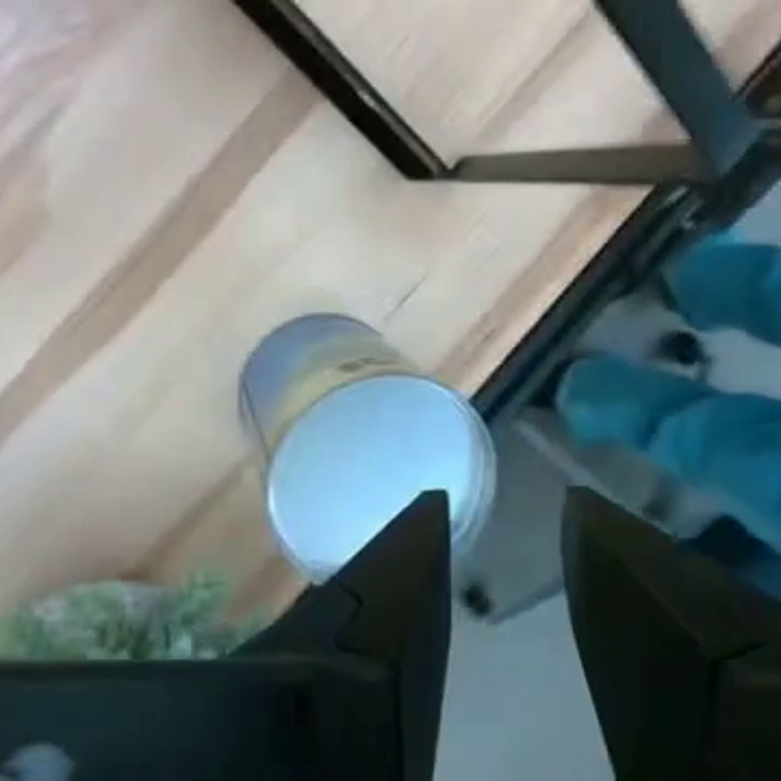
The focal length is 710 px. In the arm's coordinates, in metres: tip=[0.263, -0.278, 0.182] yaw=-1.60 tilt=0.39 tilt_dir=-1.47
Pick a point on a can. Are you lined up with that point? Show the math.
Can: pixel (369, 434)
Where the gripper would land: (339, 364)
Error right in the image ~ 0.004 m
Error up in the image ~ -0.018 m
Image right, in the arm's axes = (cos(yaw), sin(yaw)) = (cos(-1.60), sin(-1.60)) = (-0.029, -1.000)
Image up, in the arm's axes = (-sin(yaw), cos(yaw)) = (1.000, -0.029)
Move = error right * image right + error up * image up = 0.004 * (-0.029, -1.000) + (-0.018) * (1.000, -0.029) = (-0.018, -0.003) m
Goal = tip + move = (0.263, -0.278) + (-0.018, -0.003) = (0.245, -0.281) m
Distance to move = sqrt((-0.018)**2 + (-0.003)**2) = 0.018 m
Lined up (within 0.02 m)? 0.018 < 0.02, so yes
